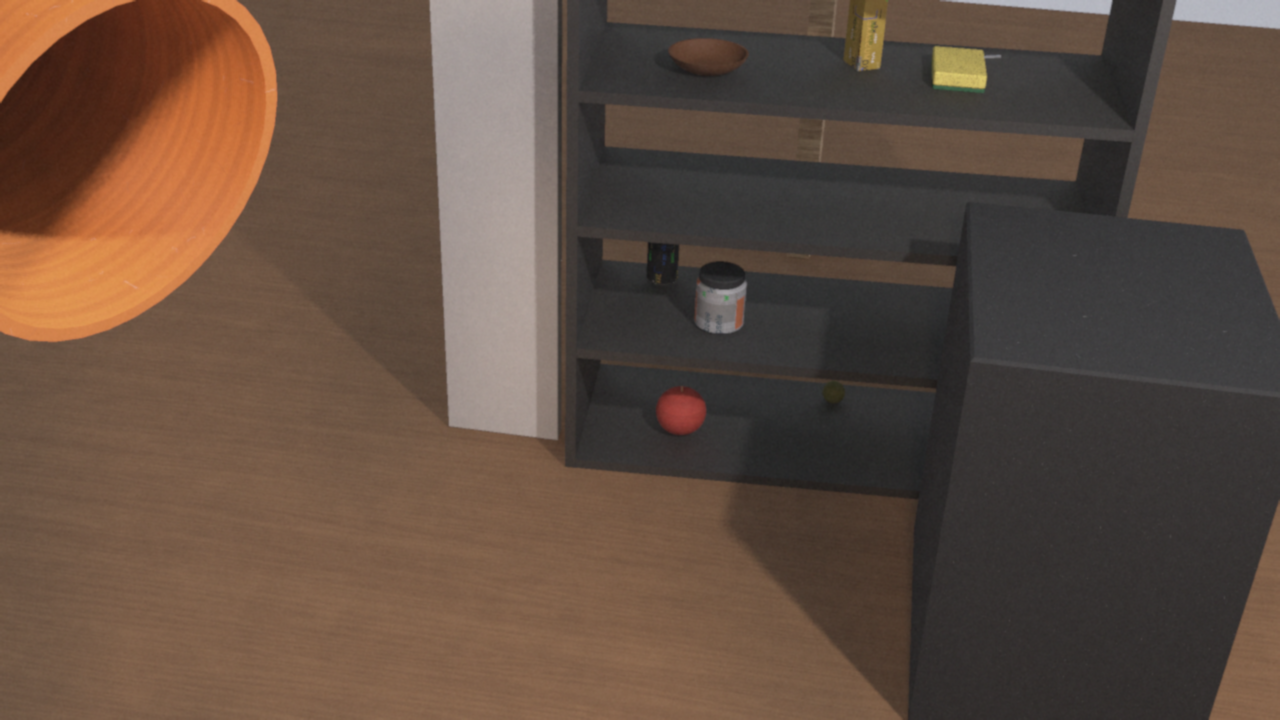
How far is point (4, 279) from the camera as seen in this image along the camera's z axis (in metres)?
0.30

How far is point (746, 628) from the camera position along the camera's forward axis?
2.08m

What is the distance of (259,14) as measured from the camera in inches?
167.64

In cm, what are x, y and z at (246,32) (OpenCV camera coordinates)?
(-7.8, -6.5, 29.1)

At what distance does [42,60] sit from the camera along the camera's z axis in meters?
0.33

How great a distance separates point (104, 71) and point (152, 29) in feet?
0.07

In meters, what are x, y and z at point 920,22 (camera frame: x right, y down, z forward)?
(0.835, -1.004, 4.376)

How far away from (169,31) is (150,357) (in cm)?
246.9

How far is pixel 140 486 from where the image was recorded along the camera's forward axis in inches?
91.44

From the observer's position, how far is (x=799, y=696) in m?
1.97

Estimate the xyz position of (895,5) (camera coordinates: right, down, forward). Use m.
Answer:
(0.783, -1.086, 4.506)

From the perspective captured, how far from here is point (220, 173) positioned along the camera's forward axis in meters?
0.32

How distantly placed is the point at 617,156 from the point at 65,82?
2.08 meters

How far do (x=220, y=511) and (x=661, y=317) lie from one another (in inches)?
29.68

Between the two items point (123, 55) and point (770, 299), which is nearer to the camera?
point (123, 55)

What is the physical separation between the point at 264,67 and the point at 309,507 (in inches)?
80.98

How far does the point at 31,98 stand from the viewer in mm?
329

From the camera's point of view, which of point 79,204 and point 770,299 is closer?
point 79,204

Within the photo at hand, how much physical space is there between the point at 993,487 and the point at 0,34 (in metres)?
1.57

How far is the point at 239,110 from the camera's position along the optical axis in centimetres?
31.2
